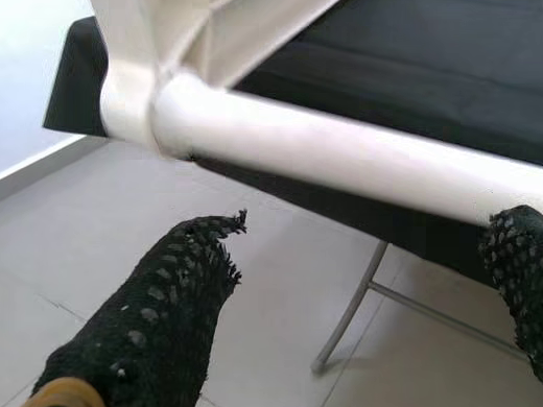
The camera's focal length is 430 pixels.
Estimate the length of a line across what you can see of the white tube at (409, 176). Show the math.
True span ~ 3.1 cm
Endpoints: (402, 205), (419, 137)
Span in pixels = sqrt((419 - 402)**2 + (205 - 137)**2) = 70 px
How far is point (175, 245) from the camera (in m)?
0.080
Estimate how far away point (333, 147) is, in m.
0.194
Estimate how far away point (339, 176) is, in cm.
19.8
